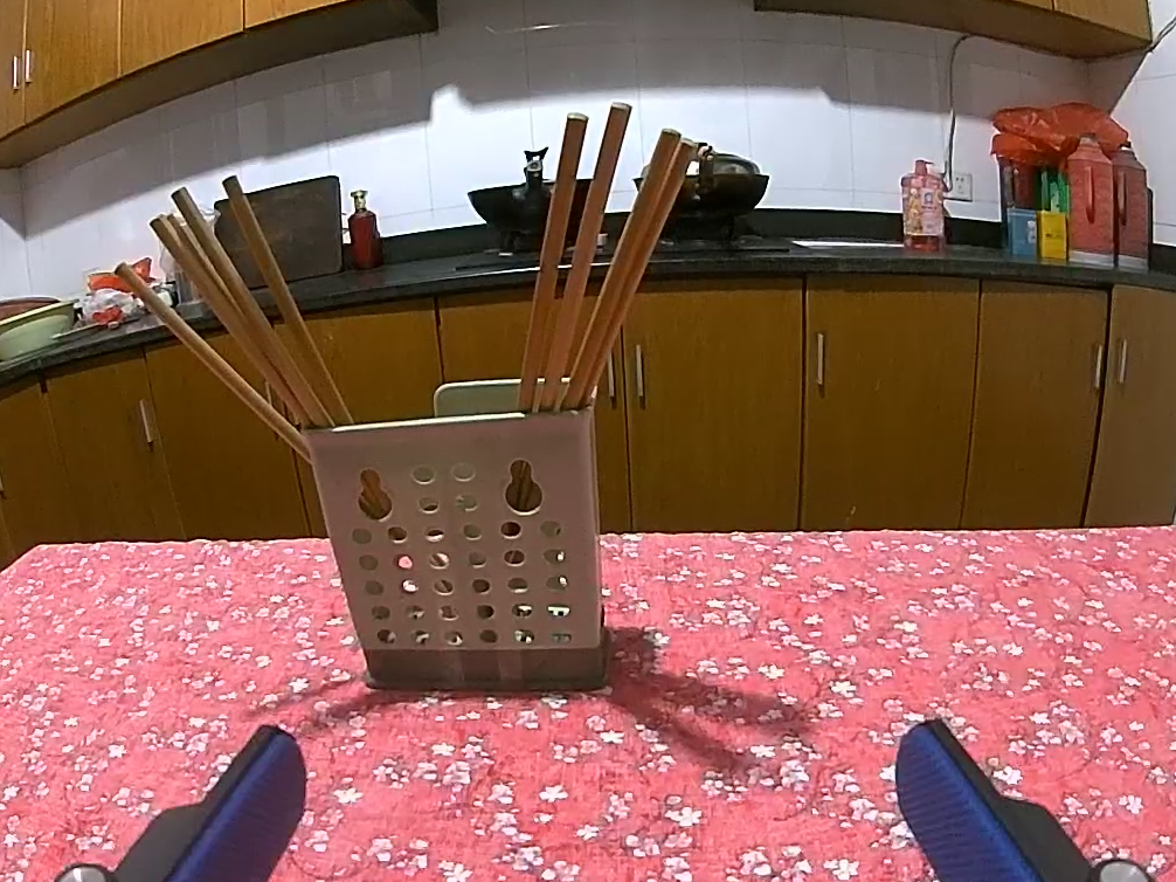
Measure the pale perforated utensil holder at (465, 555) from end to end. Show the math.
Actual span ≈ 15.7 cm
Opposite edges: (448, 385), (464, 689)
Span in the image = √((464 − 448)² + (689 − 385)²) = 304 px
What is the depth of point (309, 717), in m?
0.340
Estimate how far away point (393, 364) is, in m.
1.449
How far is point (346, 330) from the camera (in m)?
1.419
